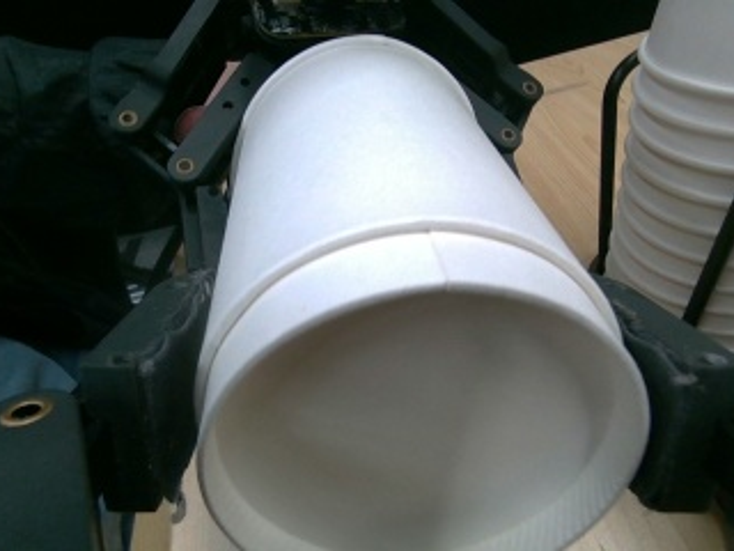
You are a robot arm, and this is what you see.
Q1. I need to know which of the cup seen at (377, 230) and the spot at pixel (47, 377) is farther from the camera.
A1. spot at pixel (47, 377)

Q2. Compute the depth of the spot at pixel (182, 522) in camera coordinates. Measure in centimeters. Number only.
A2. 24

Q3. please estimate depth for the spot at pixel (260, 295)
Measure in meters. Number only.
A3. 0.06

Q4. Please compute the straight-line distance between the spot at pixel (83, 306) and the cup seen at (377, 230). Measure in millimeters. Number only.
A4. 329

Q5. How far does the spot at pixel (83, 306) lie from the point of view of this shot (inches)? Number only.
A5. 13

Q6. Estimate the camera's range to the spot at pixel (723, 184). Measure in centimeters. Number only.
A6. 19

